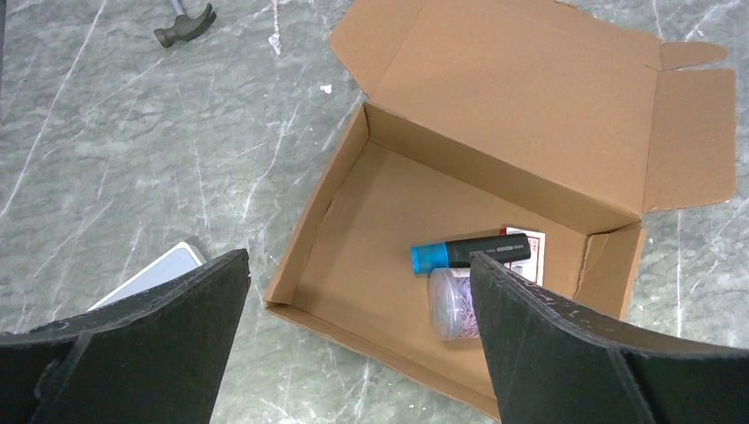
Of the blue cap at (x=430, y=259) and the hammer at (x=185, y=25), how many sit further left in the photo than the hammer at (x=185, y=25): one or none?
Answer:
none
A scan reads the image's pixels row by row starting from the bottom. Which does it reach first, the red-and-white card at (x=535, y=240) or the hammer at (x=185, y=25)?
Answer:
the red-and-white card
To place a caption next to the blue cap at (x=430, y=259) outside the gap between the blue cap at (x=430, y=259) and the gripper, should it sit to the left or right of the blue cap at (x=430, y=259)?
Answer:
right
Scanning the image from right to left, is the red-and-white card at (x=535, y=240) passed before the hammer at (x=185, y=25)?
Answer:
yes
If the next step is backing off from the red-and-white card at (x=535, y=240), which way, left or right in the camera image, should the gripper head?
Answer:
left
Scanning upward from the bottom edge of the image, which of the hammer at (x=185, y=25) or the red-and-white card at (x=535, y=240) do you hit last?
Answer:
the hammer
